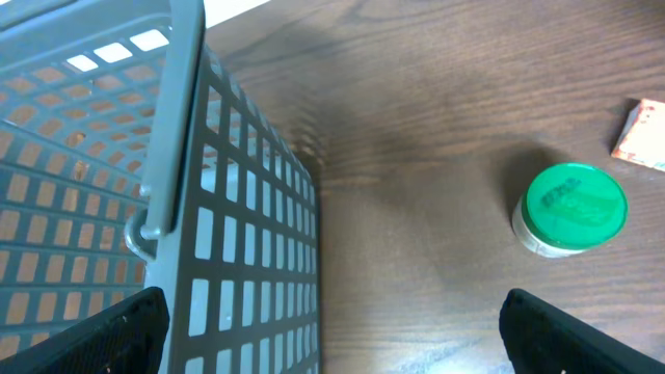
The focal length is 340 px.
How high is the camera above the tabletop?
Approximately 37.6 cm

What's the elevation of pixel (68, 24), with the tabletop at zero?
Approximately 26.4 cm

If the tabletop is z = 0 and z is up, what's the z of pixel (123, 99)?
Approximately 19.2 cm

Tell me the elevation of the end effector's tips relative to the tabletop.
Approximately 28.2 cm

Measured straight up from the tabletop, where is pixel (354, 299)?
Approximately 0.0 cm

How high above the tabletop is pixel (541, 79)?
Approximately 0.0 cm

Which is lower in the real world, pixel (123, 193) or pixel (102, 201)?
Pixel (123, 193)

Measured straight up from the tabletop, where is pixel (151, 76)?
Approximately 20.7 cm

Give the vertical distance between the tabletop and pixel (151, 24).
Approximately 24.7 cm

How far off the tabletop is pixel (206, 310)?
Approximately 23.2 cm

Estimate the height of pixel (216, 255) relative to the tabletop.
Approximately 22.6 cm

